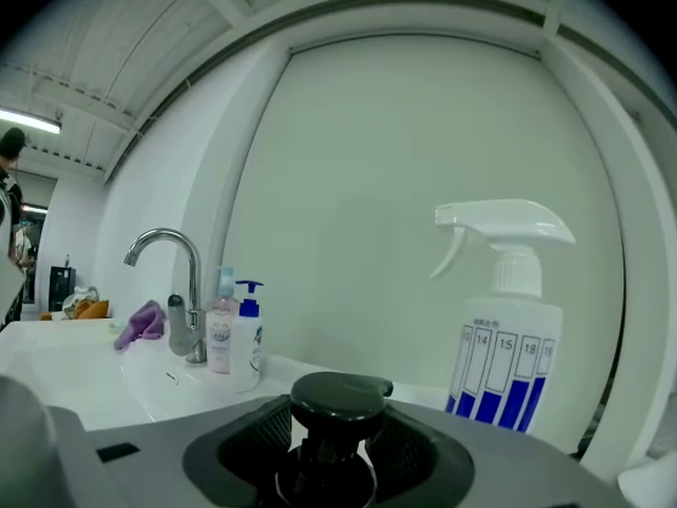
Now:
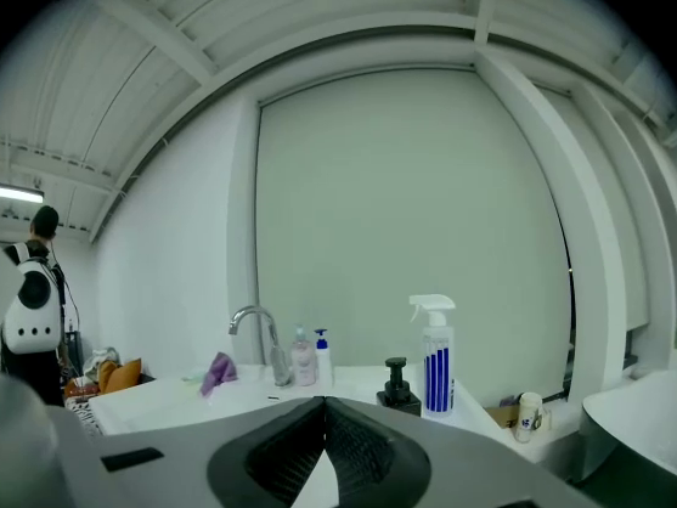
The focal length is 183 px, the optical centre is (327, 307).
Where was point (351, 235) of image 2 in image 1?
[357, 175]
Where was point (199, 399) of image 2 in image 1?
[112, 353]
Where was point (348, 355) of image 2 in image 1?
[315, 344]
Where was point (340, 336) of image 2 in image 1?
[311, 313]
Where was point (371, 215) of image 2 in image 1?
[390, 155]
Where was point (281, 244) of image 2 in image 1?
[265, 182]
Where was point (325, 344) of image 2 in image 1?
[255, 310]
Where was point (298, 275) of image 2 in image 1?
[275, 220]
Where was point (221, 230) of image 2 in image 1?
[197, 155]
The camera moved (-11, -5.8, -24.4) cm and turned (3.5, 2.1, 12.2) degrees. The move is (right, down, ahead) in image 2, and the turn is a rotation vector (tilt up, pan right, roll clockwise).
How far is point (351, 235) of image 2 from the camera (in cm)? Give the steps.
In image 1: (357, 175)
Lens distortion: too large to triangulate
Depth ≈ 73.0 cm
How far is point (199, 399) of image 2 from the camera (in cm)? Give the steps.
In image 1: (112, 353)
Lens distortion: too large to triangulate
Depth ≈ 52.9 cm
